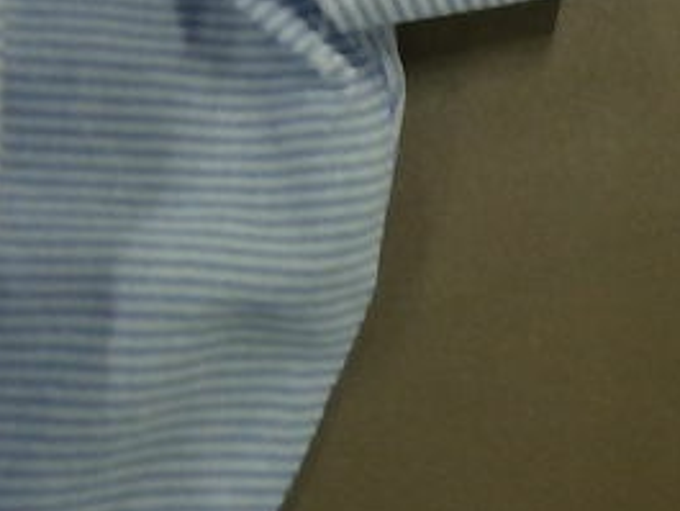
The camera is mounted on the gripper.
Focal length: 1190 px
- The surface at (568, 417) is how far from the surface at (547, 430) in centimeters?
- 0.4 centimeters
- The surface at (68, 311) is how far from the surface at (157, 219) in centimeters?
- 1.8 centimeters
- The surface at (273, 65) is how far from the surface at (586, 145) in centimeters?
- 5.6 centimeters
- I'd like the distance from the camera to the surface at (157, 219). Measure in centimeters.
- 17.6 centimeters
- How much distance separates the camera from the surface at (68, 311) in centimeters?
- 17.5 centimeters
